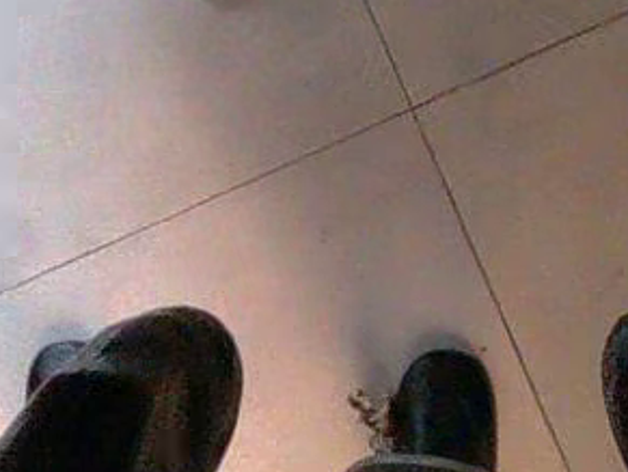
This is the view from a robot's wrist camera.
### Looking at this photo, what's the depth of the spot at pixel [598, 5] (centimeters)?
61.1 centimeters

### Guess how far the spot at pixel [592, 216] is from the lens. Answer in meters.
0.607 meters

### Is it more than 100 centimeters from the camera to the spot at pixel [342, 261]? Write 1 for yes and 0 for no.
0

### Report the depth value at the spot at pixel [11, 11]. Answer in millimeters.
684 millimeters

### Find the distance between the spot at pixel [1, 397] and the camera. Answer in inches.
26.7 inches

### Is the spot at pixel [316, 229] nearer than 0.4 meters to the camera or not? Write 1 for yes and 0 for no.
0

